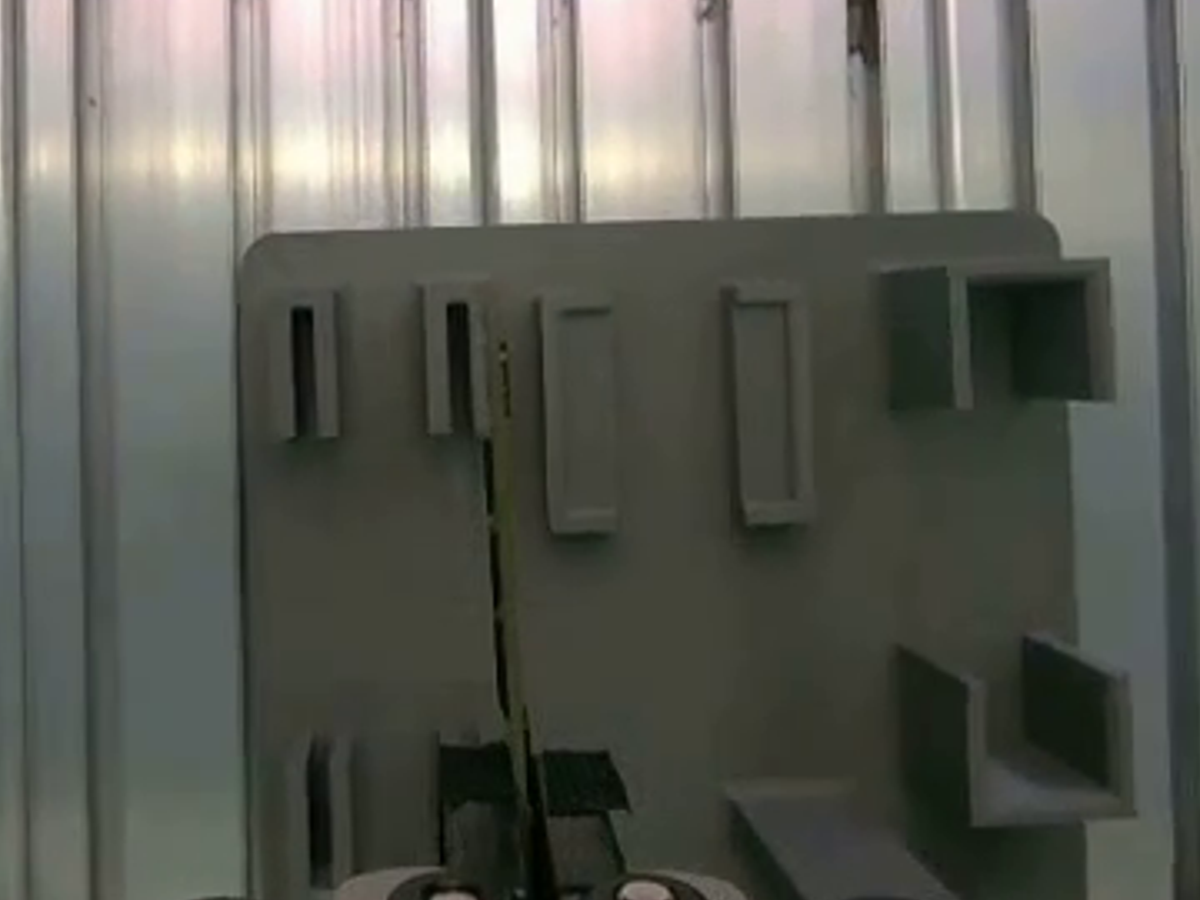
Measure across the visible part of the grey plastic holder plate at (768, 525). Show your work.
Actual span: about 20.5 cm
Edge pixels: (248, 599), (1068, 580)
Apparent span = sqrt((1068 - 248)^2 + (599 - 580)^2) = 820 px
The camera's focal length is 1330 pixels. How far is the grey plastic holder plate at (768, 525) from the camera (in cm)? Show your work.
Distance = focal length * actual span / apparent span = 1330 * 20.5 / 820 = 33.2 cm
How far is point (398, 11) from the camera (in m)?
0.342
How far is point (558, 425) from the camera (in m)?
0.317
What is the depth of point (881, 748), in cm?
32.6
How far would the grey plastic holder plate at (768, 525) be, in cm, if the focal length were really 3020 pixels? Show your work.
Distance = focal length * actual span / apparent span = 3020 * 20.5 / 820 = 75.5 cm
